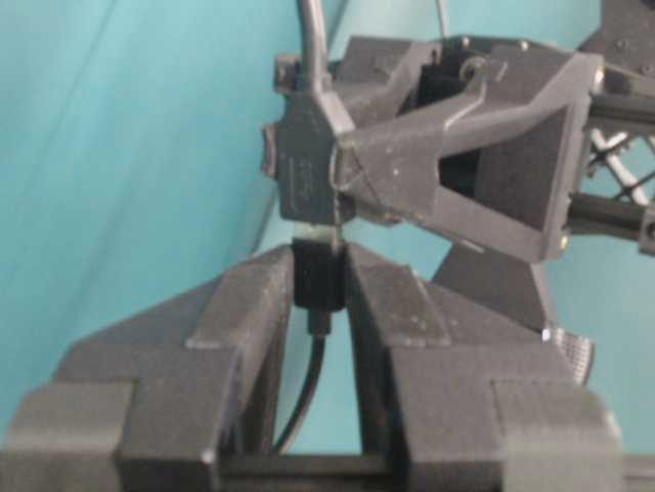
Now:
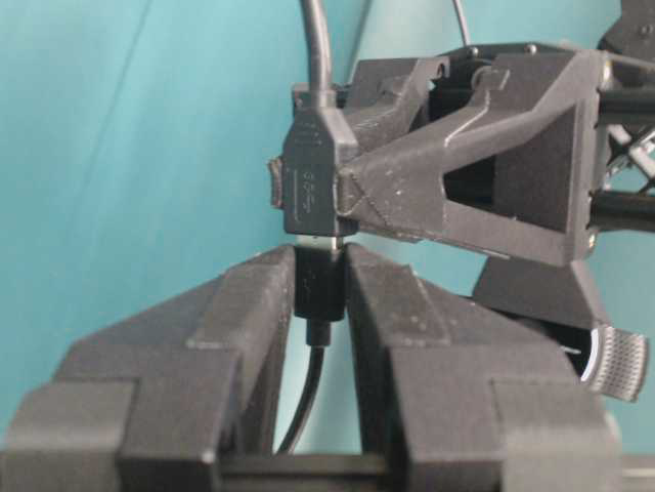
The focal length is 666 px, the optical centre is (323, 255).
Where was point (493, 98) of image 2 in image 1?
[490, 89]
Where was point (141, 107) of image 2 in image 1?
[109, 60]
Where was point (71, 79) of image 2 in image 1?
[38, 20]
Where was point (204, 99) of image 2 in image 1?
[175, 61]
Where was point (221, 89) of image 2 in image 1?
[194, 52]
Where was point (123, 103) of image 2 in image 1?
[90, 53]
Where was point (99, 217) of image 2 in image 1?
[53, 171]
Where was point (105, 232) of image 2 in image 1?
[58, 187]
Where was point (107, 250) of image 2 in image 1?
[59, 207]
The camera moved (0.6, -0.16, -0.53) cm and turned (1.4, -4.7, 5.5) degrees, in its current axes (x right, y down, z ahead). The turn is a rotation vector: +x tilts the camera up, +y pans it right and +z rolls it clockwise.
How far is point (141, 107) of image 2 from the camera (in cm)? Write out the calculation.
Same point in image 1: (109, 60)
Lens distortion: small
With the camera's turn undone = (109, 60) rotated by (-1.4, 4.7, -5.5) degrees = (153, 100)
Parallax in x = 153 − 141 = 12 px
Pixels from centre = 153 − 323 = -170 px
Depth = (focal length × move right − pixels from centre × move ahead) / parallax = (666 × 0.6 − (-170) × (-0.53)) / 12 = (399.6 − 90.1) / 12 = 309.5 / 12 = 25.8 cm
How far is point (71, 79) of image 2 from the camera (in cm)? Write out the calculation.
Same point in image 1: (38, 20)
Lens distortion: small
With the camera's turn undone = (38, 20) rotated by (-1.4, 4.7, -5.5) degrees = (83, 70)
Parallax in x = 83 − 71 = 12 px
Pixels from centre = 83 − 323 = -240 px
Depth = (focal length × move right − pixels from centre × move ahead) / parallax = (666 × 0.6 − (-240) × (-0.53)) / 12 = (399.6 − 127.2) / 12 = 272.4 / 12 = 22.7 cm
